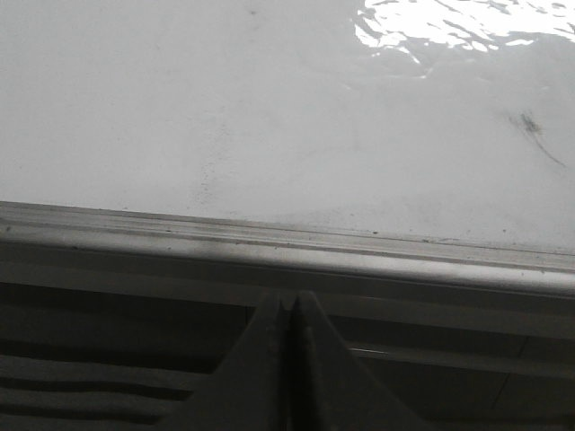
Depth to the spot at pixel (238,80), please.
around 21.7 cm
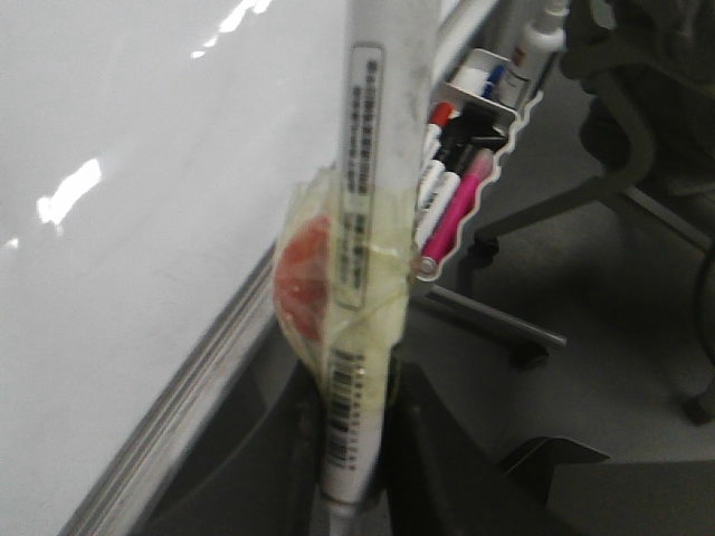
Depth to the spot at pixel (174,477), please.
around 17.8 cm
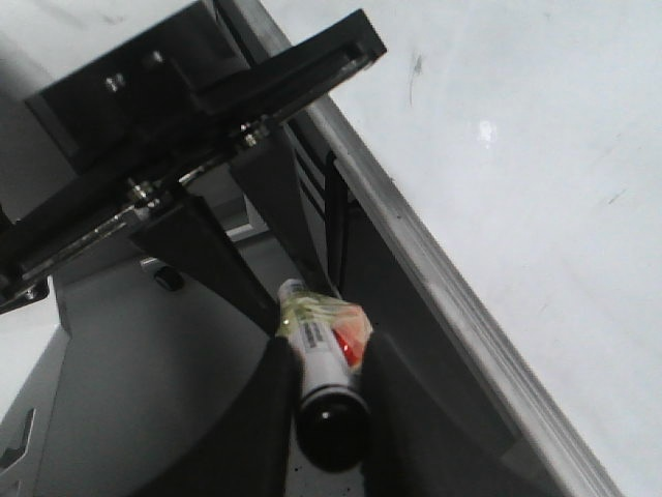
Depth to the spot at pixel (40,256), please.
around 15.7 cm
